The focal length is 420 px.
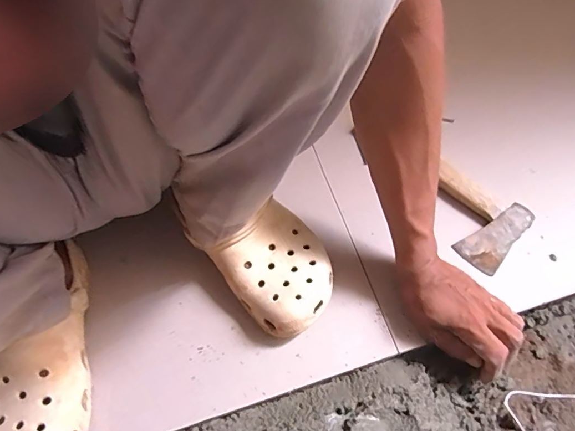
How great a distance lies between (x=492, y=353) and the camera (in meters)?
0.372

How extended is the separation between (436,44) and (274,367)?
1.088 ft

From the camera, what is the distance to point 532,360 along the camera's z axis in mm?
430

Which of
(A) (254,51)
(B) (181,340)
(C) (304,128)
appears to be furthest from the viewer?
(B) (181,340)

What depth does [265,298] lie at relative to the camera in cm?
43.3

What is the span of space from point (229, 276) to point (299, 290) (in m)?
0.080

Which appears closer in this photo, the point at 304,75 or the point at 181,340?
the point at 304,75

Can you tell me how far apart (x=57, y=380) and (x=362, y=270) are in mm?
319

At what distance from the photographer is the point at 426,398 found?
1.311 ft

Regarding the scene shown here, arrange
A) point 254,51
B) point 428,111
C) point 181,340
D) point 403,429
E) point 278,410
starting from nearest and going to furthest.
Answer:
point 254,51 → point 428,111 → point 403,429 → point 278,410 → point 181,340

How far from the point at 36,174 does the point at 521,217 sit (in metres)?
0.481

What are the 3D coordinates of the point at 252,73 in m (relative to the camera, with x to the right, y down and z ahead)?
(-0.014, -0.061, 0.194)

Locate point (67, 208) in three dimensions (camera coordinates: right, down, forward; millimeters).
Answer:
(-183, -3, 390)

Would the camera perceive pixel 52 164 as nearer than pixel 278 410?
Yes

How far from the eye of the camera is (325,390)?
42.5 centimetres

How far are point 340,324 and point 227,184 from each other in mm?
198

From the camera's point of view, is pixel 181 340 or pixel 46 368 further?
pixel 181 340

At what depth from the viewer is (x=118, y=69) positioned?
25.3 cm

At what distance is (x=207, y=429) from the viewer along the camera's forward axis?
1.367 feet

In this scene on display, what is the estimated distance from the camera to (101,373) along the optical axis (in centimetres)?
46.4

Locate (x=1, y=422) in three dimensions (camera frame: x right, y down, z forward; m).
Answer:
(-0.248, 0.184, 0.393)

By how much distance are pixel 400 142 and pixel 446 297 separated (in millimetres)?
160

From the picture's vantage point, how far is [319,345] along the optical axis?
438 mm
